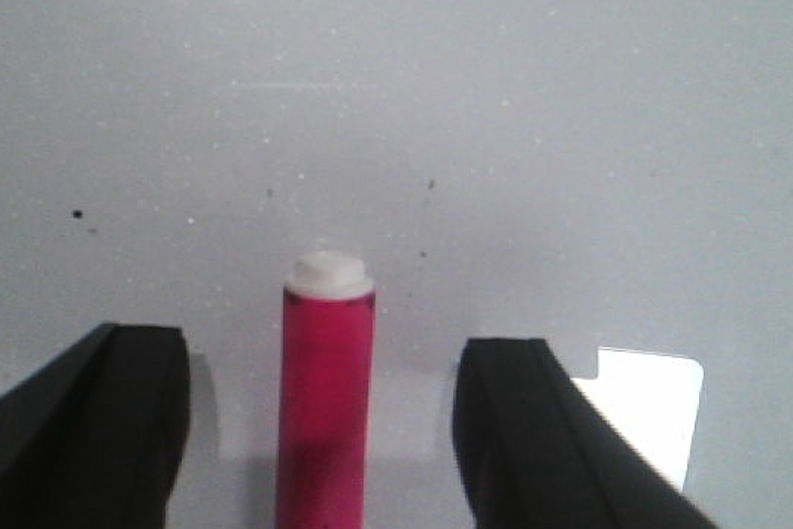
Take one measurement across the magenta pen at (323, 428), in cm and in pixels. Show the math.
Physical size ~ 1.6 cm
Edges: (279, 427), (365, 430)
Size in pixels = sqrt((365 - 279)**2 + (430 - 427)**2) = 86 px
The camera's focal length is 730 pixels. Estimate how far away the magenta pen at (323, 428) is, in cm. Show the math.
Depth = focal length * physical size / size in pixels = 730 * 1.6 / 86 = 13.6 cm
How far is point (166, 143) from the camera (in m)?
0.132
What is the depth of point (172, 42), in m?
0.130
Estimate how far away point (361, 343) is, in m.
0.129
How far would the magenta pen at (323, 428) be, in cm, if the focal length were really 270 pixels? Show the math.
Depth = focal length * physical size / size in pixels = 270 * 1.6 / 86 = 5.0 cm
